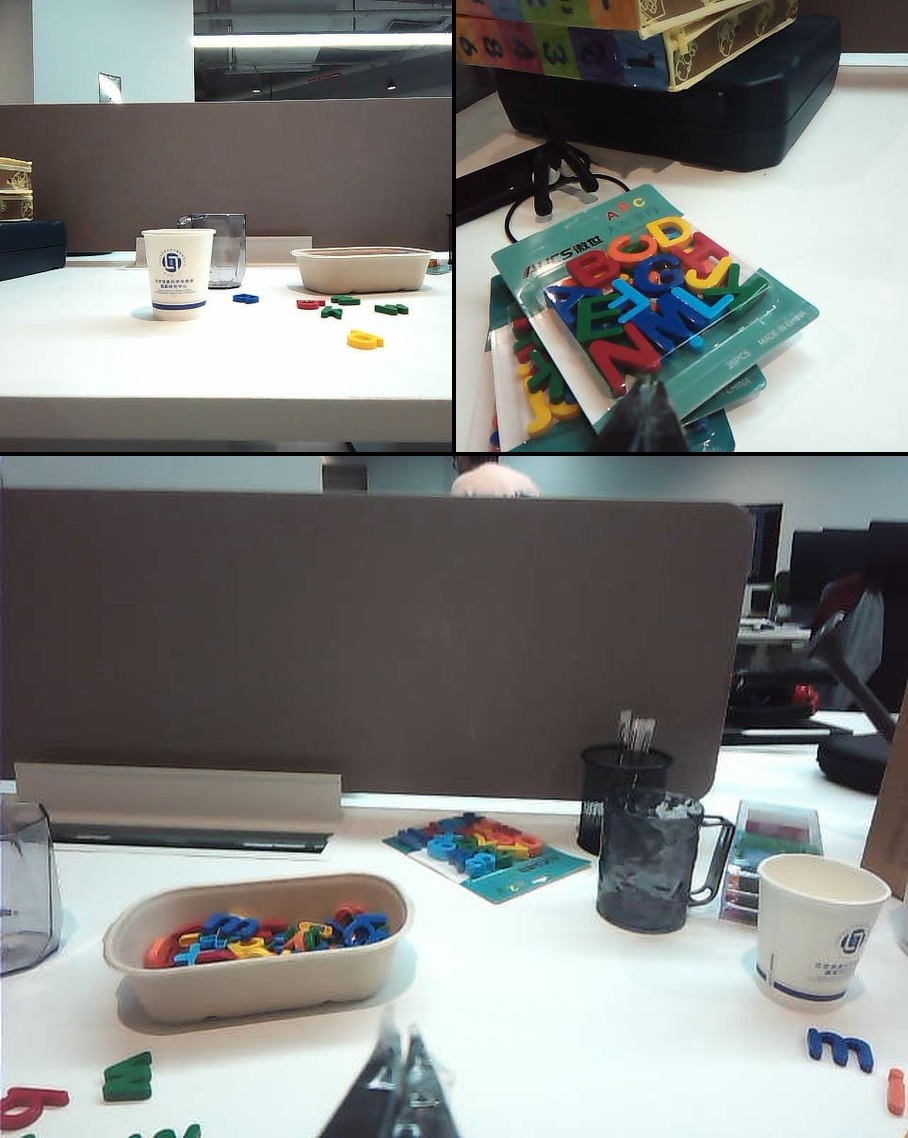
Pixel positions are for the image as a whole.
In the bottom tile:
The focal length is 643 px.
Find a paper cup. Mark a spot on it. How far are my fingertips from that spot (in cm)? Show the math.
Where the fingertips would meet: pixel (402, 1046), depth ≈ 9.6 cm
Paper cup: pixel (816, 933), depth ≈ 39.7 cm
Ahead = object depth − fingertip depth = 39.7 − 9.6 = 30.1 cm
Right of the fingertips ≈ 22.5 cm
Down from the fingertips ≈ 4.7 cm
Distance = √(ahead² + right² + down²) = √(30.1² + 22.5² + 4.7²) = 37.9 cm
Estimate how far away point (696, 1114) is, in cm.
33.7
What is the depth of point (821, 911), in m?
0.39
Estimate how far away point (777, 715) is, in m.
1.16
